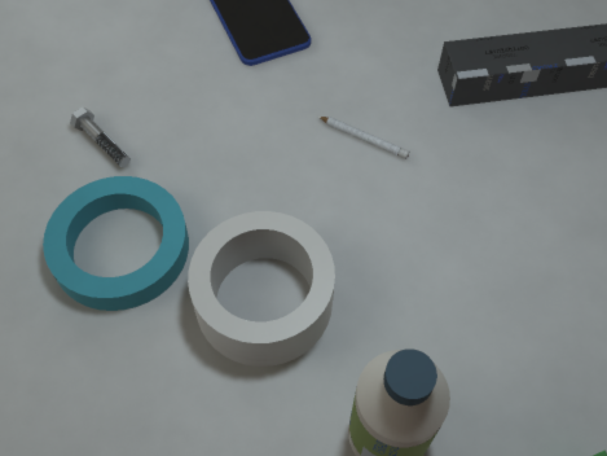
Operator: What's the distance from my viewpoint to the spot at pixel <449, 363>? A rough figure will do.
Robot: 0.57 m or so.
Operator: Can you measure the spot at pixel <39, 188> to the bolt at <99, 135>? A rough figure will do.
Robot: Estimated: 0.07 m.
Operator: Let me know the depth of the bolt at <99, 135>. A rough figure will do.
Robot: I'd estimate 0.66 m.
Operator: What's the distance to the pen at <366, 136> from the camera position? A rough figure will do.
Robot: It's roughly 0.67 m from the lens.
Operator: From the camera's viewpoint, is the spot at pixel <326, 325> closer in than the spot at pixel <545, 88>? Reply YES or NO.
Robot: YES.
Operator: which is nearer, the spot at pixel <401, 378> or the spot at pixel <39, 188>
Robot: The spot at pixel <401, 378> is nearer.
